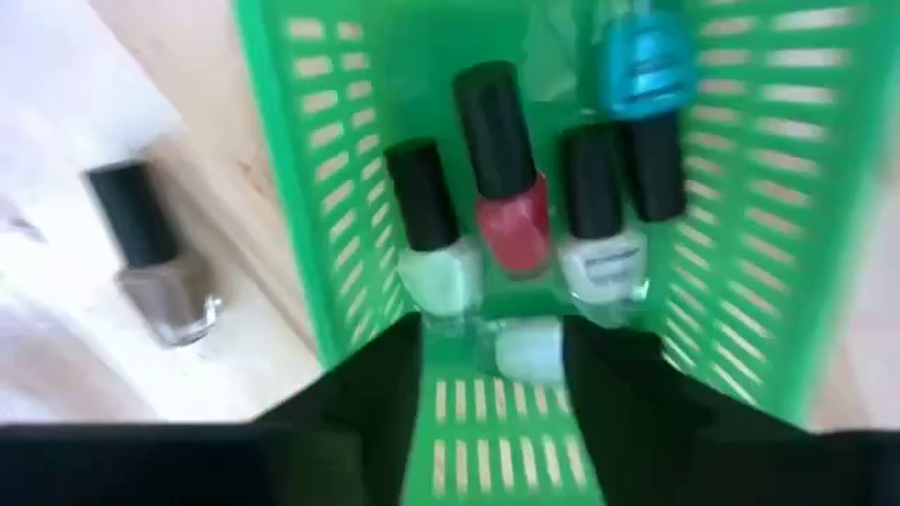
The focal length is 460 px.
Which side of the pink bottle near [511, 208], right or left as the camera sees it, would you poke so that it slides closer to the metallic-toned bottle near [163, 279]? Right
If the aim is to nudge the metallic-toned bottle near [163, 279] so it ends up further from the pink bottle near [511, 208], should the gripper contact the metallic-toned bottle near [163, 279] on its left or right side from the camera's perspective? Right
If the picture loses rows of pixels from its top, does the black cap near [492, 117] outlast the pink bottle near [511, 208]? No
